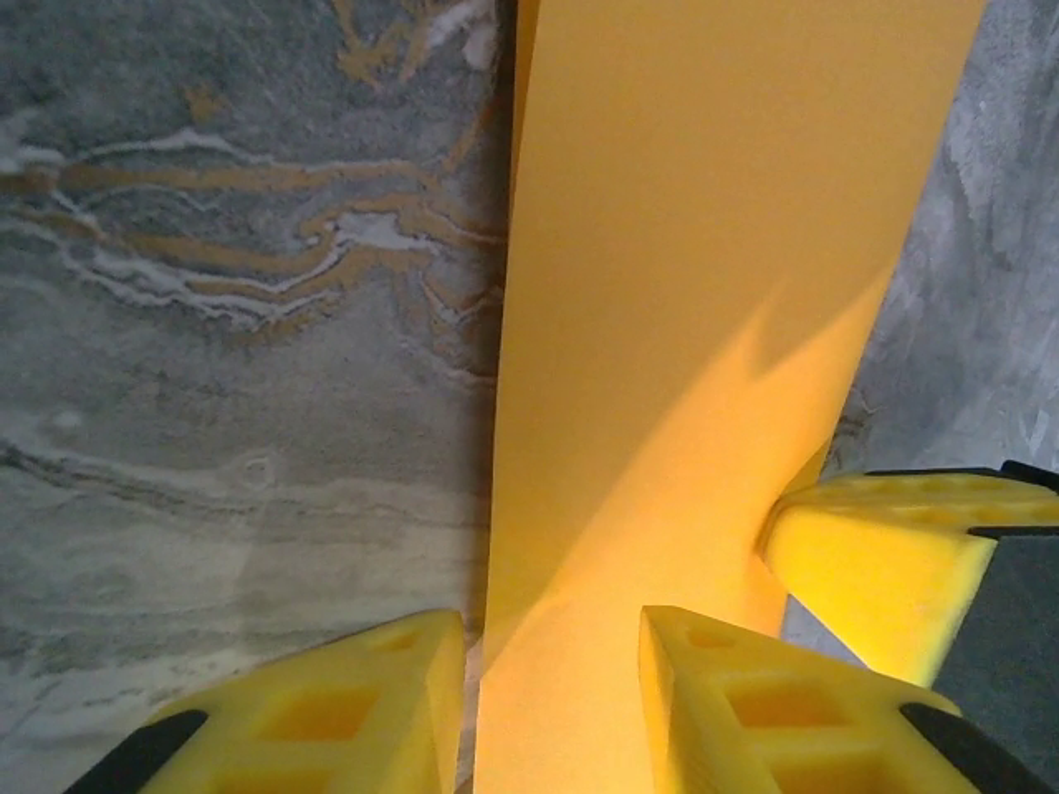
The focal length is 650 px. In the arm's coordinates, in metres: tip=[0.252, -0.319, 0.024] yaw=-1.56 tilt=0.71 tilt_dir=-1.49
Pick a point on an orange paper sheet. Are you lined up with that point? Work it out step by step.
Orange paper sheet: pixel (725, 156)
Going straight down, the gripper lands at: (513, 613)
Offset right in the image ≈ 0.037 m
Offset up in the image ≈ 0.064 m
Image right, in the arm's axes = (cos(yaw), sin(yaw)) = (cos(-1.56), sin(-1.56)) = (0.011, -1.000)
Image up, in the arm's axes = (-sin(yaw), cos(yaw)) = (1.000, 0.011)
Move = offset right · image right + offset up · image up = 0.037 · (0.011, -1.000) + 0.064 · (1.000, 0.011) = (0.064, -0.036) m
Goal = tip + move = (0.252, -0.319) + (0.064, -0.036) = (0.316, -0.355) m
Length of the move = √(0.064² + (-0.036)²) = 0.073 m
Lined up (within 0.02 m)? 0.073 ≥ 0.02, so no
